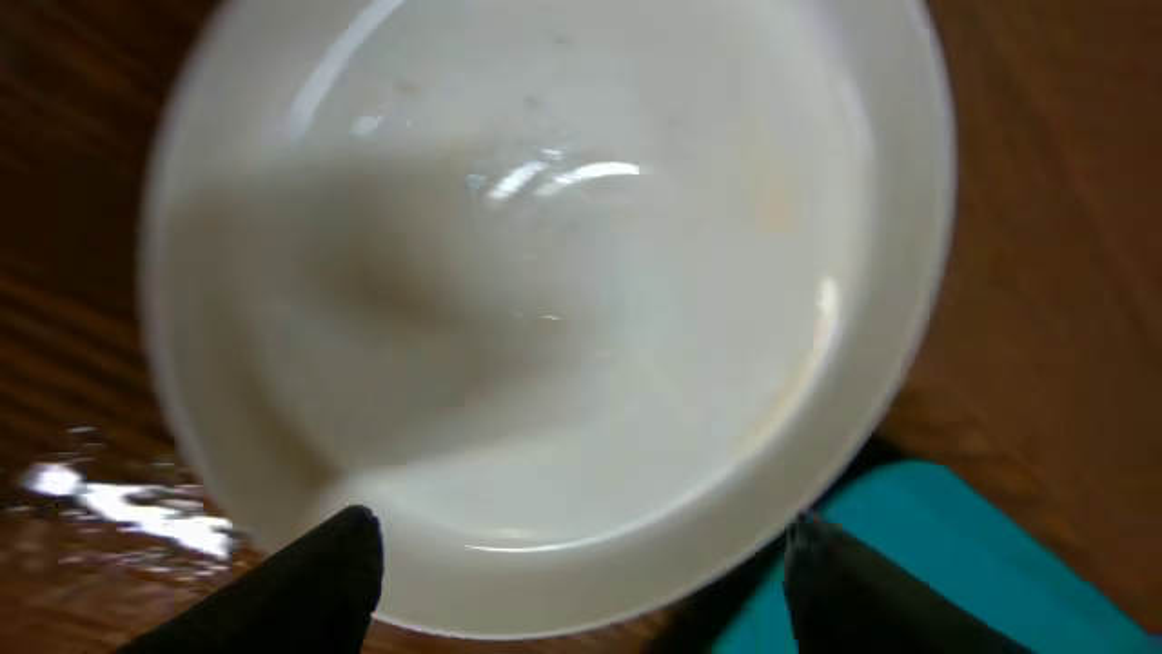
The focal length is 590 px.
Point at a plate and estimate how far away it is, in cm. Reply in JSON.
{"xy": [543, 273], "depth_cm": 15.5}
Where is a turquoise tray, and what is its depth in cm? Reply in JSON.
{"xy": [992, 564], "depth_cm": 28.9}
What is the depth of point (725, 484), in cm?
19.2
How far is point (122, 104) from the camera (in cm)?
11.4
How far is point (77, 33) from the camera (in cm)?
10.9
